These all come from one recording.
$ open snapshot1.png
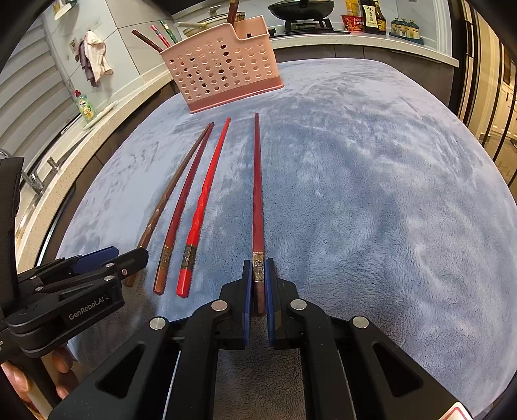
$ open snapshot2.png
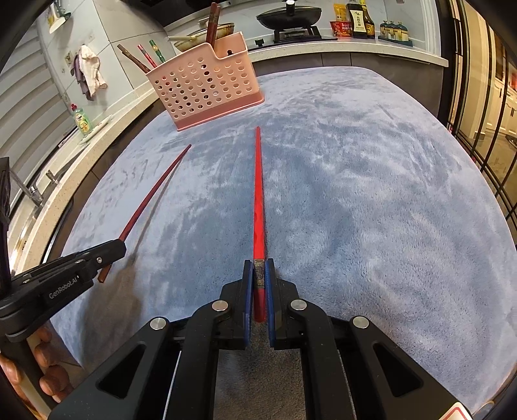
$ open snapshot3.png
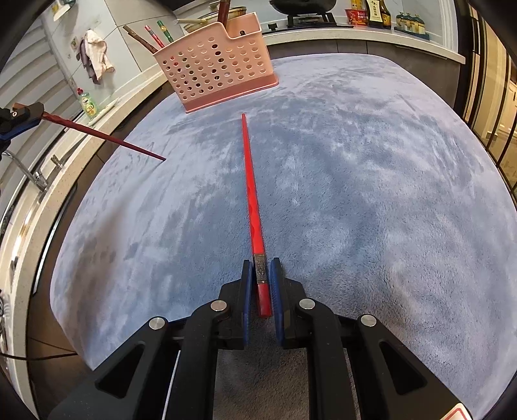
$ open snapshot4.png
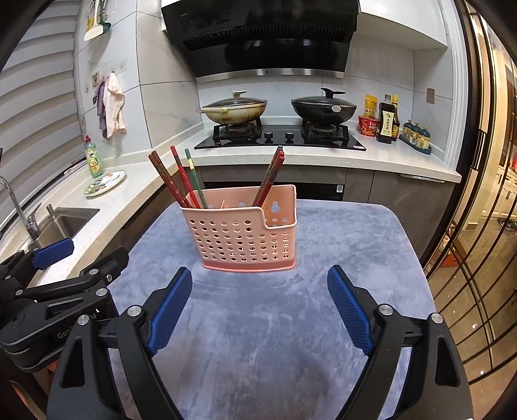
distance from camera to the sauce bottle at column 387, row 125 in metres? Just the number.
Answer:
0.800
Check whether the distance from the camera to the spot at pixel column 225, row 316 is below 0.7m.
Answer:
Yes
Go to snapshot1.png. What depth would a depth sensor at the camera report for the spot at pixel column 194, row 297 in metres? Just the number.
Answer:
0.124
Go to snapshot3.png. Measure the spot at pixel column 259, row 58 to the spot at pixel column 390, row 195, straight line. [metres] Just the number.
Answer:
0.284
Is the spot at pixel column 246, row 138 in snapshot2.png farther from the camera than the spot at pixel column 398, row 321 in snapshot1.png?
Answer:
Yes
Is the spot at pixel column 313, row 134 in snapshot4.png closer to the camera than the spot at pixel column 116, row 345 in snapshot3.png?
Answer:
No
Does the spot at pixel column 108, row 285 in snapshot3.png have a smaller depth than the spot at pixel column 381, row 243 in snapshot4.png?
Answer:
Yes
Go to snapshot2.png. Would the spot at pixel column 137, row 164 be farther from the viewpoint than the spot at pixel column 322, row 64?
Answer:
No
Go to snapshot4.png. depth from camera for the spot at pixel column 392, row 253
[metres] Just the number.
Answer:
0.361
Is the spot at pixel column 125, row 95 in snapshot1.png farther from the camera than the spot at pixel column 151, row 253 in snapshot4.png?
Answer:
Yes
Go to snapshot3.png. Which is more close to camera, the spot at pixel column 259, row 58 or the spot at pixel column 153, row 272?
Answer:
spot at pixel column 153, row 272
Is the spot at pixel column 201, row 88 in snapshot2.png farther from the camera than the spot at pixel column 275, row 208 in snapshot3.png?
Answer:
Yes
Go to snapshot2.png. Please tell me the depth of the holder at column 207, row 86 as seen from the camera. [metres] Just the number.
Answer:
0.286
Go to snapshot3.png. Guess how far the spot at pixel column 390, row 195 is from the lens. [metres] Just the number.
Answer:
0.122
